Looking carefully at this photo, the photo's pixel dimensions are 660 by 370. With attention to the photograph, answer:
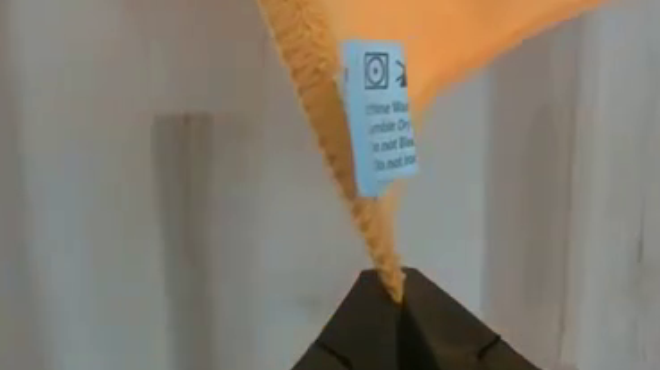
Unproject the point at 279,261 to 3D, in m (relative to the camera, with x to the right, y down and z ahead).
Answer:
(-0.021, 0.032, 0.240)

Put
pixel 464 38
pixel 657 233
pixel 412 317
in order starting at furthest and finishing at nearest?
1. pixel 657 233
2. pixel 464 38
3. pixel 412 317

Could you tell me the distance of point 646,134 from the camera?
234 mm

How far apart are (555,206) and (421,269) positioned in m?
0.06

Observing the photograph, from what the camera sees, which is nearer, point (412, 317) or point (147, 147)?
point (412, 317)

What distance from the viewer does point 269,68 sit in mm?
225

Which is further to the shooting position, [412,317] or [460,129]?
[460,129]

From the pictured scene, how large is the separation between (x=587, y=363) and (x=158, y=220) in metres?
0.19

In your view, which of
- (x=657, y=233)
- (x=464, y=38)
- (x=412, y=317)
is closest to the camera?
(x=412, y=317)

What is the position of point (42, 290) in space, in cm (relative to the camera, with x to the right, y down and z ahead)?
(-12.1, 4.4, 24.1)

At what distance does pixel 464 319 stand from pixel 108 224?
0.19 meters

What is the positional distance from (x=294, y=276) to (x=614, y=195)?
0.14 metres

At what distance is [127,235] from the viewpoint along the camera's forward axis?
0.777 ft

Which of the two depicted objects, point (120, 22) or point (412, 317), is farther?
point (120, 22)

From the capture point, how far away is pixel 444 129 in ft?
0.76

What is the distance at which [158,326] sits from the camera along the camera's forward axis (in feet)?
0.80

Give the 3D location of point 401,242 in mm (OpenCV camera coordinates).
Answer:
(29, 24, 240)

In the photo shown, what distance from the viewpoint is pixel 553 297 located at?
0.25m

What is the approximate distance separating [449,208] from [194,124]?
0.354ft

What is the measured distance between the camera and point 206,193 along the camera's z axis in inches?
9.22

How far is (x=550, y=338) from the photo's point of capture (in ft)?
0.82

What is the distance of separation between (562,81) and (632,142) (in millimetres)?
39

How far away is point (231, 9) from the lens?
0.22 metres
